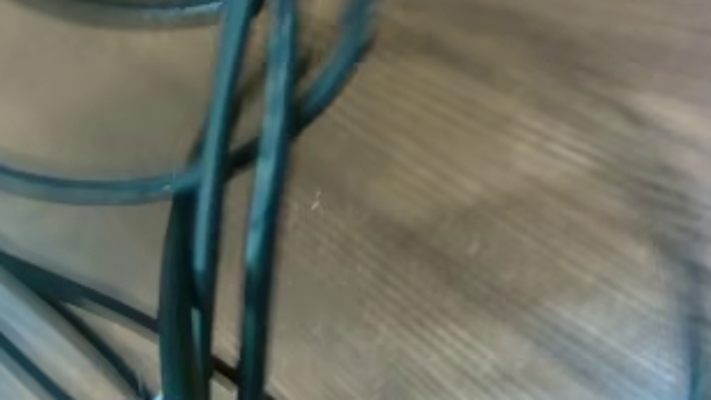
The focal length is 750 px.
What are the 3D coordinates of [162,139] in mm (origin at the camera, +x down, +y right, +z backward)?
(-29, -92, -348)

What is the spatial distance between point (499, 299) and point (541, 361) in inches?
0.88

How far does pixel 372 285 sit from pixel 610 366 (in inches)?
3.07

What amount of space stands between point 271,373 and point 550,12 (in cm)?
16.1

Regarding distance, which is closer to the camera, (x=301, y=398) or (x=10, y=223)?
(x=301, y=398)

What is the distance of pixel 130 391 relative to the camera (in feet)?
0.980

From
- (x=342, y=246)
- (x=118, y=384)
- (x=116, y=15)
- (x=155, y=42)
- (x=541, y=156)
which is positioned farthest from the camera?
(x=116, y=15)

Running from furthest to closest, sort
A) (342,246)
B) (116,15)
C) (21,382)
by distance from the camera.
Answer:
1. (116,15)
2. (21,382)
3. (342,246)

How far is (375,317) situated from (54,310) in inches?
6.57

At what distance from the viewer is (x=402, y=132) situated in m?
0.286

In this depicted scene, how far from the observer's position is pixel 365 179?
0.285 m

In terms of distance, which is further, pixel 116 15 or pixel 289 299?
pixel 116 15

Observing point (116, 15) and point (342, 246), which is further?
point (116, 15)

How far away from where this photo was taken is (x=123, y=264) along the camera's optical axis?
32.7 centimetres

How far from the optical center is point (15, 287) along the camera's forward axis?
359 mm

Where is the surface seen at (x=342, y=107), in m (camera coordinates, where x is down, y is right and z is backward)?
(-0.037, -0.006, -0.304)

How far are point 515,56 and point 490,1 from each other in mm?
28

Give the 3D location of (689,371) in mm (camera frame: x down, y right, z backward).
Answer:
(44, 85, -216)

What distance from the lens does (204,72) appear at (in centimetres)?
35.1

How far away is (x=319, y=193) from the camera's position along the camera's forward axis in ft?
0.960

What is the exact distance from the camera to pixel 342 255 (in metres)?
0.278

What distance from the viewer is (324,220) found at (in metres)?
0.287

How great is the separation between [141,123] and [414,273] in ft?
0.554
